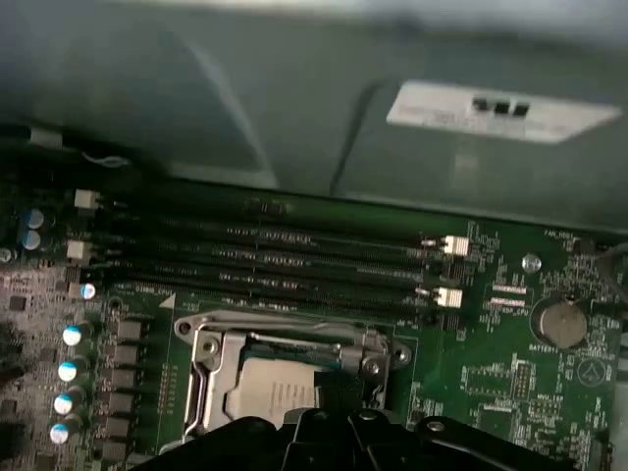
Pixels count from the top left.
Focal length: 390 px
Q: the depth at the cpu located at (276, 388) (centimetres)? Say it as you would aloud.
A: Sixteen centimetres.
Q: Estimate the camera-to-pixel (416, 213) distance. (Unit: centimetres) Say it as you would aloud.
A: Seventeen centimetres.
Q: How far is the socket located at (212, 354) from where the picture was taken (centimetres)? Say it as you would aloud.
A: Sixteen centimetres.
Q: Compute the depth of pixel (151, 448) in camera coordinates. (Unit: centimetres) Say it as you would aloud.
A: Seventeen centimetres.
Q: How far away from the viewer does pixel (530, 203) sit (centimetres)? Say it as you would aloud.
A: Thirteen centimetres.
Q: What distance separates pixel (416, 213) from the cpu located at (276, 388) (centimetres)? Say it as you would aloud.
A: Ten centimetres.
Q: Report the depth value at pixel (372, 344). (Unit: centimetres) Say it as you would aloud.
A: Seventeen centimetres.
